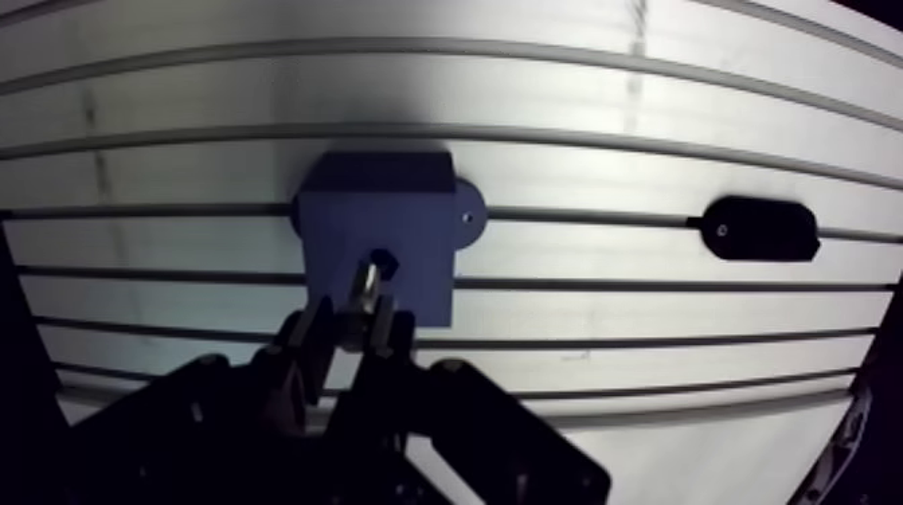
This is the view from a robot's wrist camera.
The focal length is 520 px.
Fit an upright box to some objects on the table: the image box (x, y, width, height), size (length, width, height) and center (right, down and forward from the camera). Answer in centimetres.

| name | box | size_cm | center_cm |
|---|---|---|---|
| black plastic part | [699, 196, 121, 66] | [9.4, 3.9, 3.7] | [21.4, -1.5, 30.7] |

